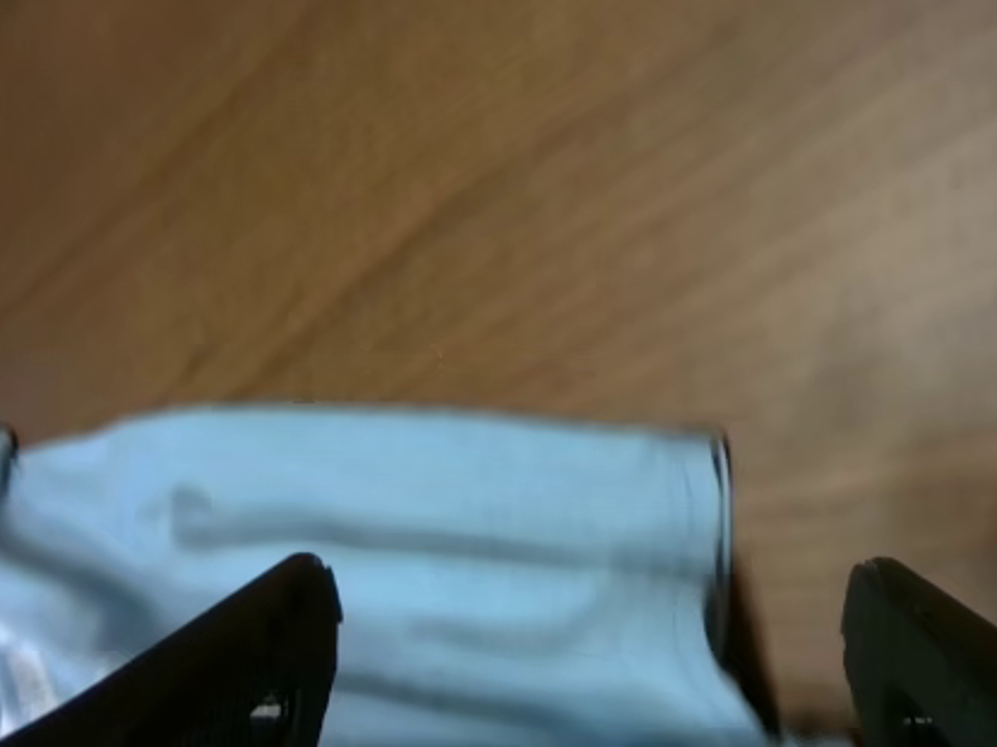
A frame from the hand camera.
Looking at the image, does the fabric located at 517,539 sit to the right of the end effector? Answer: No
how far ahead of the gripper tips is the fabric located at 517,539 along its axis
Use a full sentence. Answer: The forward distance from the fingertips along the tool axis to the fabric located at 517,539 is 12.7 cm.
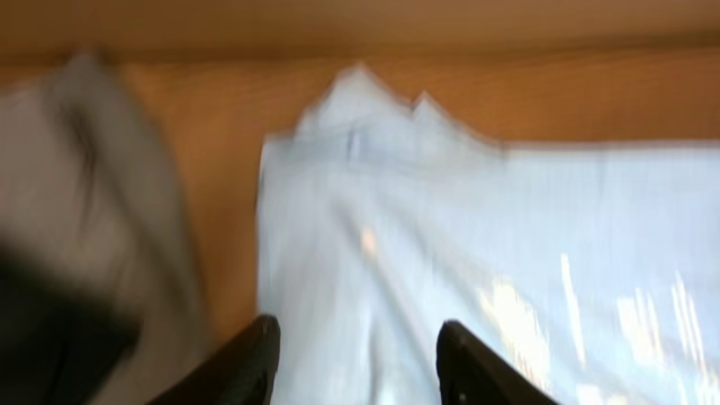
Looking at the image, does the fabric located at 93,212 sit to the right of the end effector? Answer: No
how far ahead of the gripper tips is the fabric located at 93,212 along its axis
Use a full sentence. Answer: The forward distance from the fingertips along the tool axis to the fabric located at 93,212 is 12.0 cm.
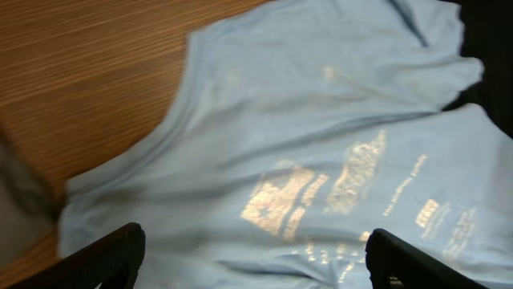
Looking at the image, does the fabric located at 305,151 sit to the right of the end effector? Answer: Yes
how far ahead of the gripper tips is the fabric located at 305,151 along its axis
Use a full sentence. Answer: The forward distance from the fingertips along the tool axis to the fabric located at 305,151 is 20.6 cm.
